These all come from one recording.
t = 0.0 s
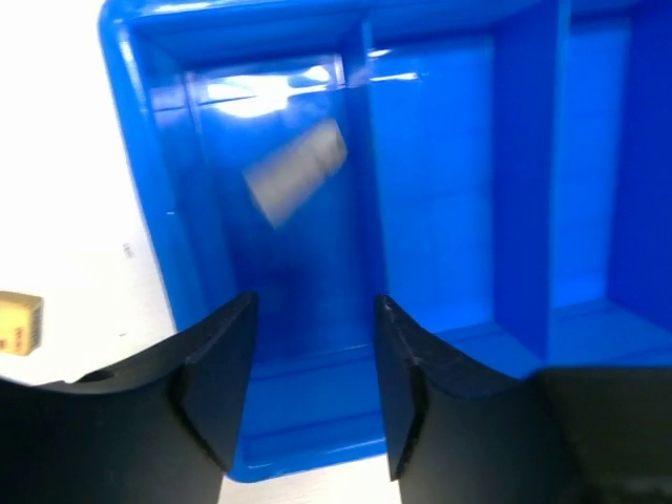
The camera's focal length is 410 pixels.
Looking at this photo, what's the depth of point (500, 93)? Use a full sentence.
In this image, the depth of point (500, 93) is roughly 21.9 centimeters.
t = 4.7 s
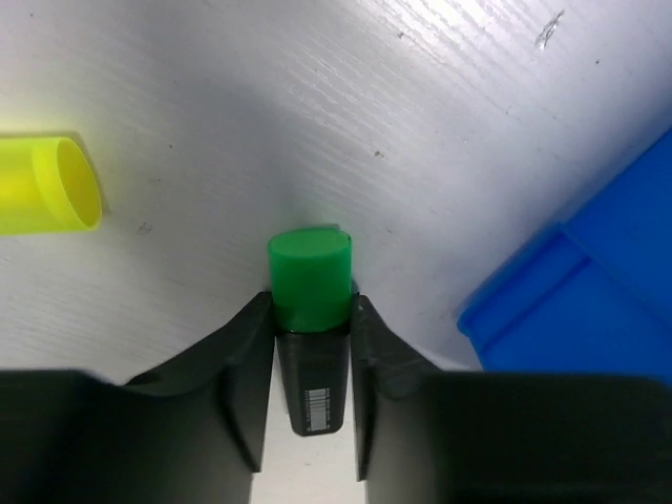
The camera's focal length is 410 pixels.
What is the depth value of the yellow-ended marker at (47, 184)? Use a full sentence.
The yellow-ended marker at (47, 184) lies at roughly 10.2 centimeters from the camera.
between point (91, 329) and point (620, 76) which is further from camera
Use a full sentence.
Ranking point (91, 329) and point (620, 76) by depth, the farther comes out as point (91, 329).
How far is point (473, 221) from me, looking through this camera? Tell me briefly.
Point (473, 221) is at a depth of 13.8 centimeters.
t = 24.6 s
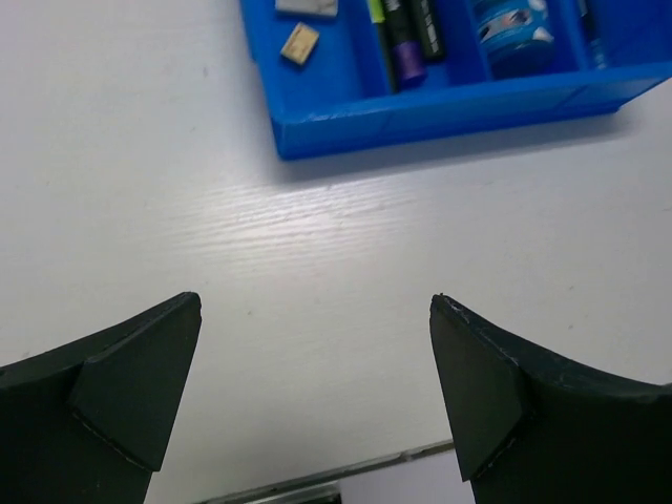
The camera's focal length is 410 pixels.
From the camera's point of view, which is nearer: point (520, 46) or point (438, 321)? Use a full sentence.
Of point (520, 46) and point (438, 321), the camera is closer to point (438, 321).
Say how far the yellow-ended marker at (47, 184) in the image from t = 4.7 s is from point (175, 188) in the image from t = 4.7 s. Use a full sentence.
Measured point to point, the yellow-ended marker at (47, 184) in the image from t = 4.7 s and point (175, 188) in the image from t = 4.7 s are 3.2 centimeters apart.
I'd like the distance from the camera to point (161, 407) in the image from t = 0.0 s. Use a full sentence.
Measured from the camera, point (161, 407) in the image from t = 0.0 s is 6.7 centimeters away.
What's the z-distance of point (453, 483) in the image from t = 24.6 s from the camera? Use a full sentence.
Seen from the camera, point (453, 483) in the image from t = 24.6 s lies at a depth of 33.2 centimeters.
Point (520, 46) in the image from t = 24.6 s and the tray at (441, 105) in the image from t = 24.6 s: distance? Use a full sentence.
The distance of point (520, 46) in the image from t = 24.6 s from the tray at (441, 105) in the image from t = 24.6 s is about 9.5 centimeters.
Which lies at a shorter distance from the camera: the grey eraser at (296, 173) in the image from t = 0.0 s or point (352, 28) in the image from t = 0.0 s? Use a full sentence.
For the grey eraser at (296, 173) in the image from t = 0.0 s versus point (352, 28) in the image from t = 0.0 s, closer to the camera is point (352, 28) in the image from t = 0.0 s.
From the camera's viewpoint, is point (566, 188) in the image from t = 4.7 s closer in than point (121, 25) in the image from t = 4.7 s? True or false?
False.
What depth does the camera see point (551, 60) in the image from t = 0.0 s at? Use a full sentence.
The distance between the lens and point (551, 60) in the image from t = 0.0 s is 17.7 centimeters.
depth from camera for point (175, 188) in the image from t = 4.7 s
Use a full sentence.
The distance from the camera to point (175, 188) in the image from t = 4.7 s is 12.2 centimeters.
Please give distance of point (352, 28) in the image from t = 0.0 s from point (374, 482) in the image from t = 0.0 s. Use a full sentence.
distance from point (352, 28) in the image from t = 0.0 s to point (374, 482) in the image from t = 0.0 s is roughly 30.3 centimeters
